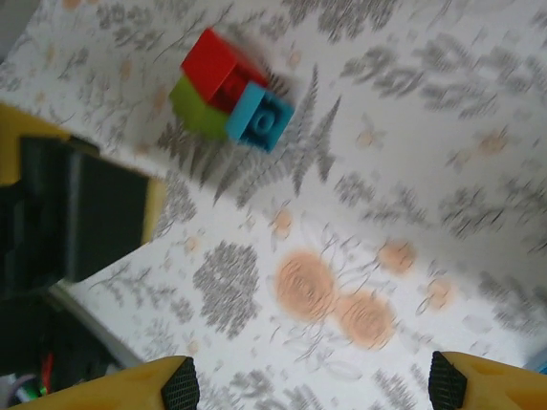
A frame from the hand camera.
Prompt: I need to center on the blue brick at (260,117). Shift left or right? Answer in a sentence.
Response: To grasp the blue brick at (260,117), the jaws have to slide left.

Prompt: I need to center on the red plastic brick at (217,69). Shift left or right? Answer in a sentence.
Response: To grasp the red plastic brick at (217,69), the jaws have to slide left.

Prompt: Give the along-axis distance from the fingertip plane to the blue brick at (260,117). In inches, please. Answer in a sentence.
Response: The fingertips would come level with the blue brick at (260,117) after a forward move of 5.9 in.

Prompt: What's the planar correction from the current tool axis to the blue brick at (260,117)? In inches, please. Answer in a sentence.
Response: The sideways and vertical offset from the gripper's axis to the blue brick at (260,117) is 1.1 in to the left and 1.6 in up.

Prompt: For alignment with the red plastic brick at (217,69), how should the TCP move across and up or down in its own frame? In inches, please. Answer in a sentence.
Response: To center the red plastic brick at (217,69) on the tool axis, the gripper moves 2.1 in to the left and 2.5 in up.

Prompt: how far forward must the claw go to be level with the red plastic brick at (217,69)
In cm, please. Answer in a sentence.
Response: Along the gripper's pointing direction, the red plastic brick at (217,69) lies ahead of the fingertips by 17.0 cm.

